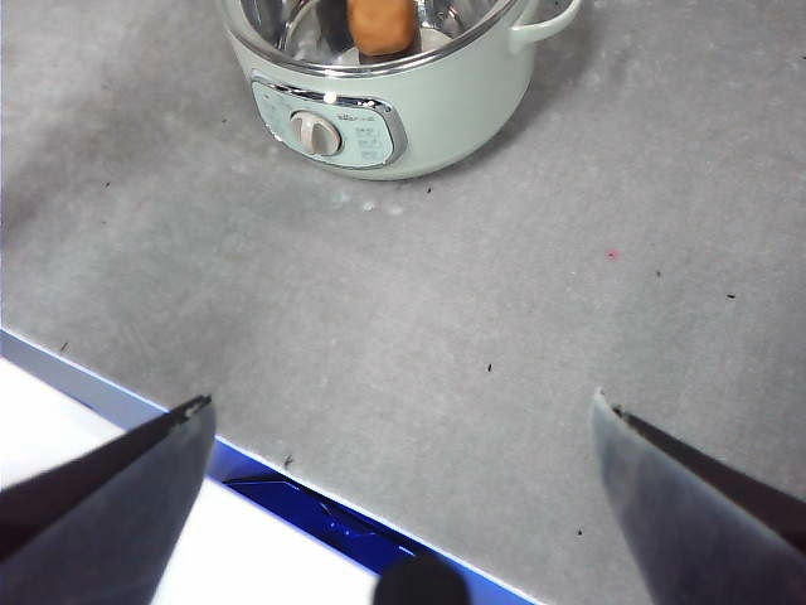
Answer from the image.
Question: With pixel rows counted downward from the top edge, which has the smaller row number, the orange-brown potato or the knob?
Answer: The orange-brown potato

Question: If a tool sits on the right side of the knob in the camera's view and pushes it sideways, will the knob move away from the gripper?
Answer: Yes

